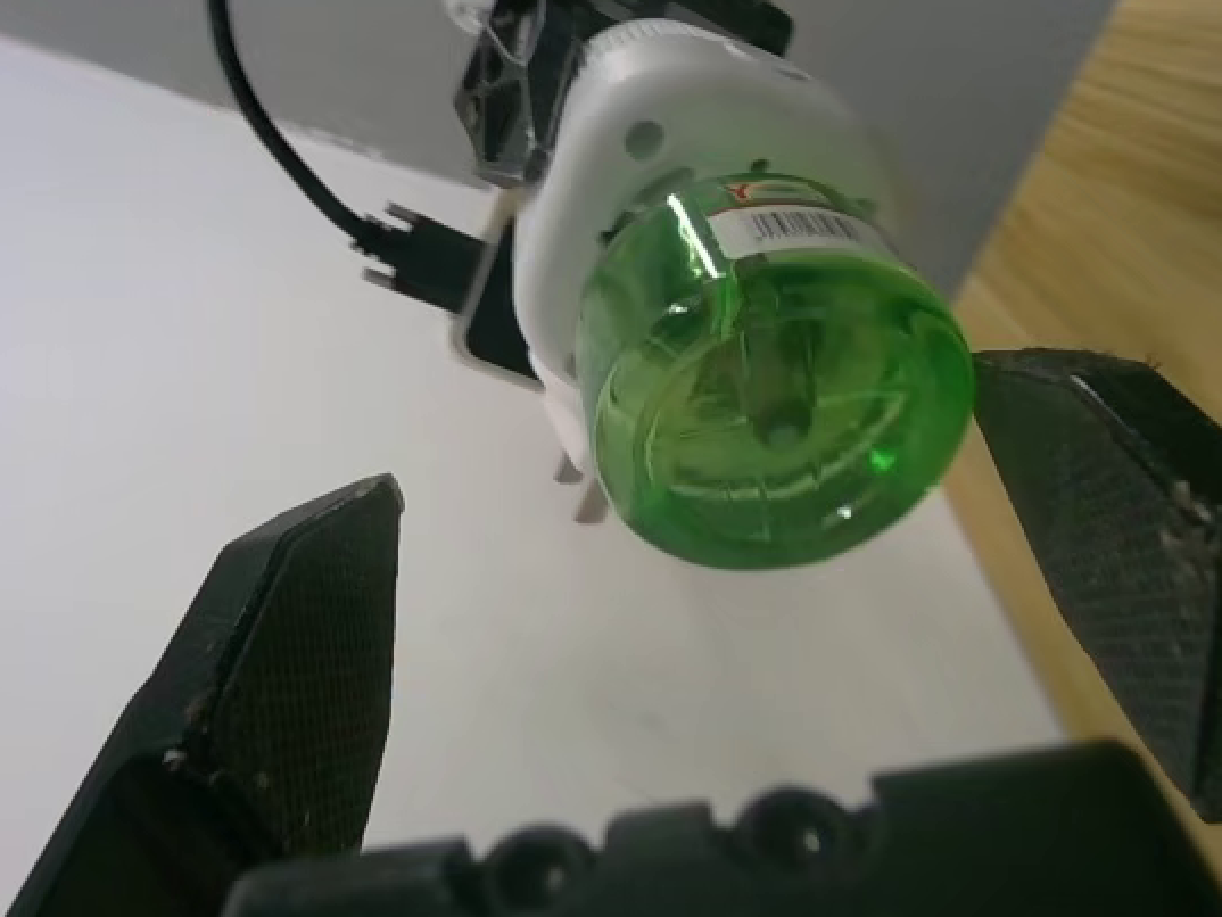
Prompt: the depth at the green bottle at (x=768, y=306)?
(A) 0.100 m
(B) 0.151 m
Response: (A) 0.100 m

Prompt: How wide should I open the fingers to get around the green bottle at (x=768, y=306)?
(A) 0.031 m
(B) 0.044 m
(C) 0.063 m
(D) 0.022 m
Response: (B) 0.044 m

